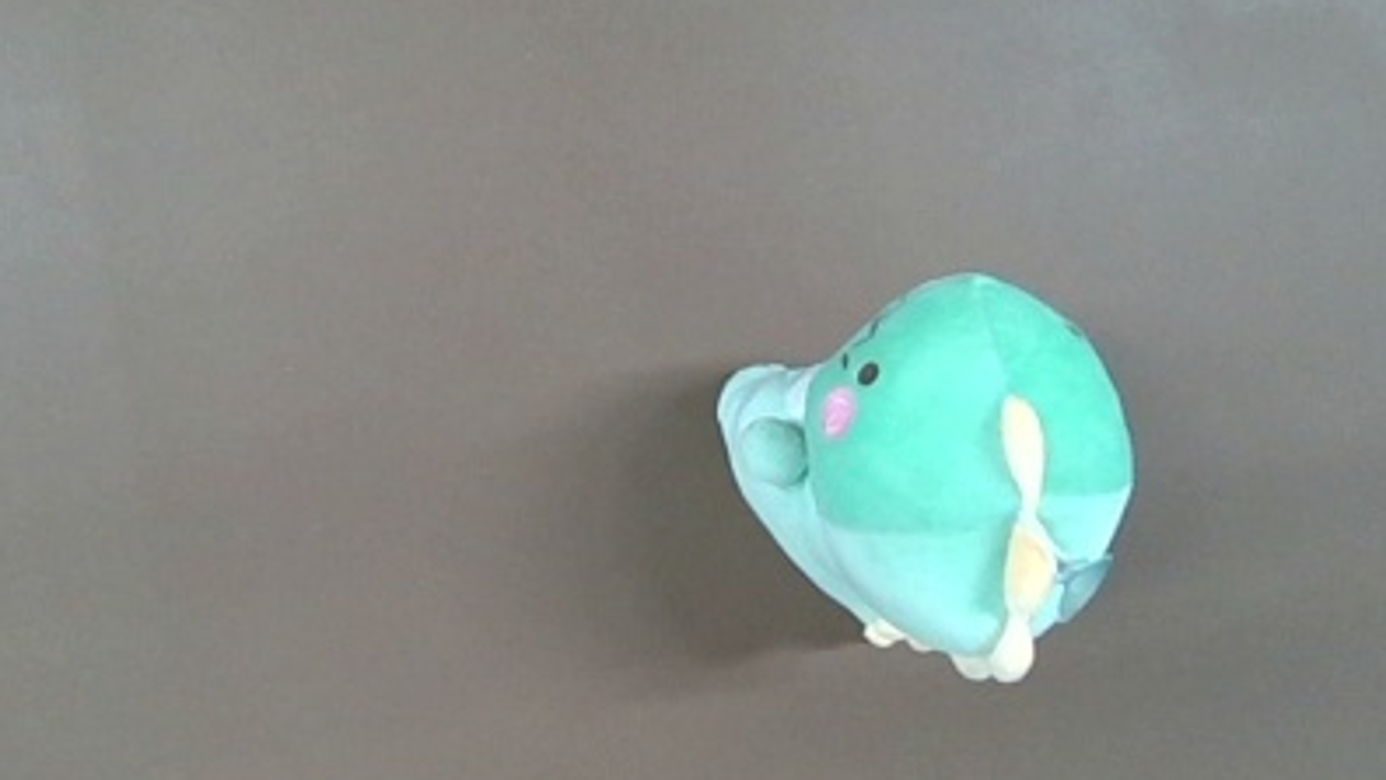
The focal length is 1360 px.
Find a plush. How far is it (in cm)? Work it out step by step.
Pixel: (943, 470)
Edges: (872, 321), (1032, 660)
Size in the image = √((1032 − 872)² + (660 − 321)²) = 375 px
Actual size ≈ 12.0 cm
Depth = focal length × actual size / size in the image = 1360 × 12.0 / 375 = 43.5 cm
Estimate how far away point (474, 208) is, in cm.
57.4
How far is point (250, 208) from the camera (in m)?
0.569
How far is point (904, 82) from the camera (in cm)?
57.6
